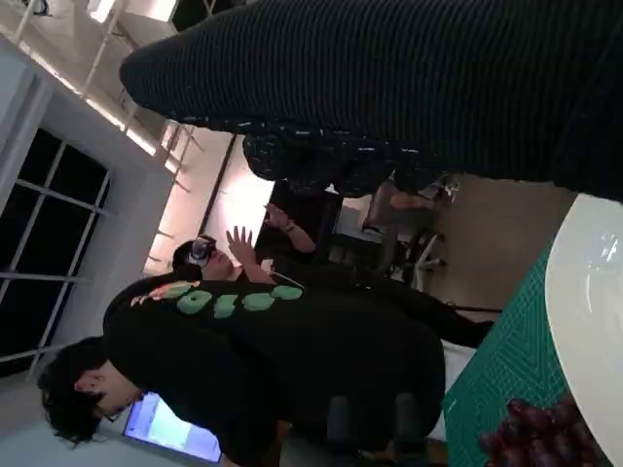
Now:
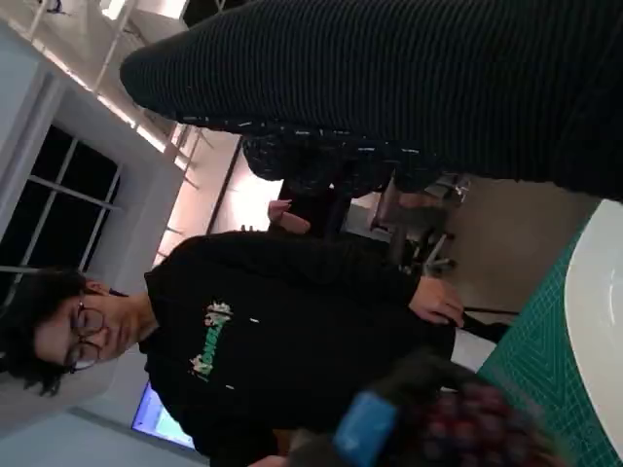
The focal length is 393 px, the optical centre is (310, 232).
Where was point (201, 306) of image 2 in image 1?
moved
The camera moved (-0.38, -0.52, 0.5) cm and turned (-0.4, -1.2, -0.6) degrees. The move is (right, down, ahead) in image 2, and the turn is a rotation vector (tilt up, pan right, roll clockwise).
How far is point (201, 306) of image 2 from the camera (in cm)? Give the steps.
Match in image 1: it moved, so can't triangulate
Depth by eye ≈ 68.9 cm
